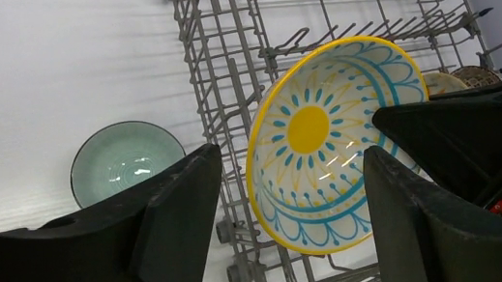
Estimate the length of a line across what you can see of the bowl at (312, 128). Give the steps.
Actual span ≈ 11.8 cm
Opposite edges: (319, 254), (349, 38)
Span in pixels = sqrt((349 - 319)^2 + (254 - 38)^2) = 218 px
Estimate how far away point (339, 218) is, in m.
0.226
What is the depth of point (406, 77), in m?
0.224
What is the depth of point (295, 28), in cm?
57.6
